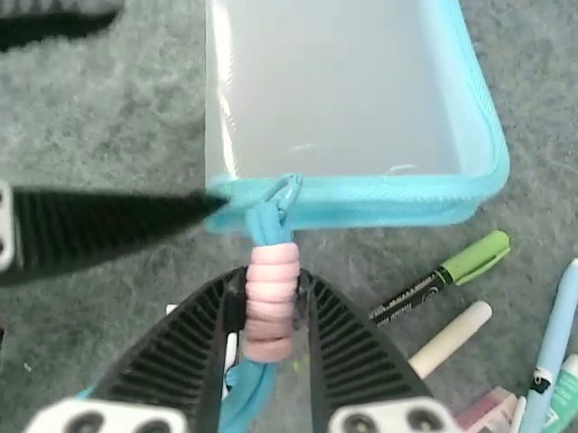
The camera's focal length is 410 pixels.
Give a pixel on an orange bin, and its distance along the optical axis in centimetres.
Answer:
I don't see any orange bin in this image.
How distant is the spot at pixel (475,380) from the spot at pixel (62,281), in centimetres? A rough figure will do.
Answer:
24 centimeters.
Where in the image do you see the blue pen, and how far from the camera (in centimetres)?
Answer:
(554,343), 23 centimeters
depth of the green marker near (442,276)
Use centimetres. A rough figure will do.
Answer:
23 centimeters.
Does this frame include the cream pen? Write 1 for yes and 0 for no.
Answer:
1
